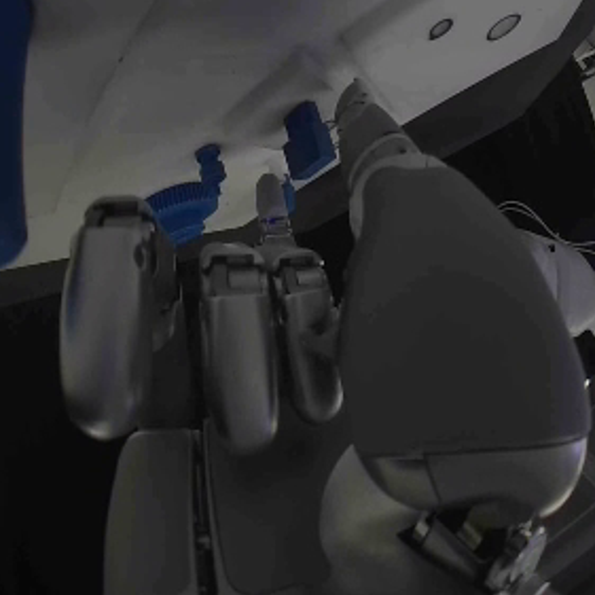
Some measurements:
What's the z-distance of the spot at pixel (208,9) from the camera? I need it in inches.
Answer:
2.5
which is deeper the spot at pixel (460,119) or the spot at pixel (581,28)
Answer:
spot at pixel (460,119)
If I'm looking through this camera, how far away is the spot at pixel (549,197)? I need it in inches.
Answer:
36.4
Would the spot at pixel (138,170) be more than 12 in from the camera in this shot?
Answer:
Nope
